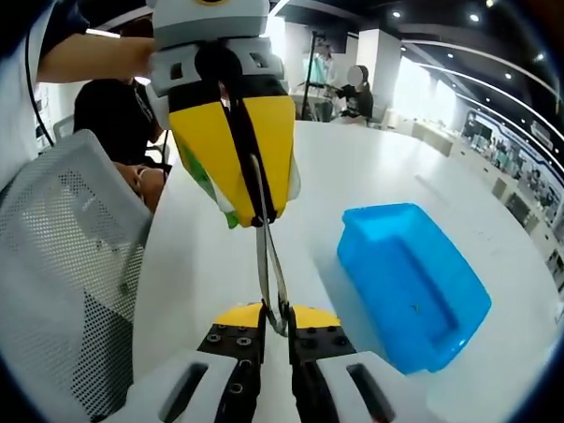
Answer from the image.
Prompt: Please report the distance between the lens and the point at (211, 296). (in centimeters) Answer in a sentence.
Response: It's 15.7 centimetres away.

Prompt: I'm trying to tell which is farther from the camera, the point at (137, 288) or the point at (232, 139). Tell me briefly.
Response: The point at (137, 288), by depth.

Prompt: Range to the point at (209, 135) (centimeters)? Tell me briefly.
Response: 6.2 centimetres.

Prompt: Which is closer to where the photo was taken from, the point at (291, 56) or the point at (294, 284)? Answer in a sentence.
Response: The closer one is the point at (294, 284).

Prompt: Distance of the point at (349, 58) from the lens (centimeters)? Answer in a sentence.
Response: It's 309.4 centimetres away.

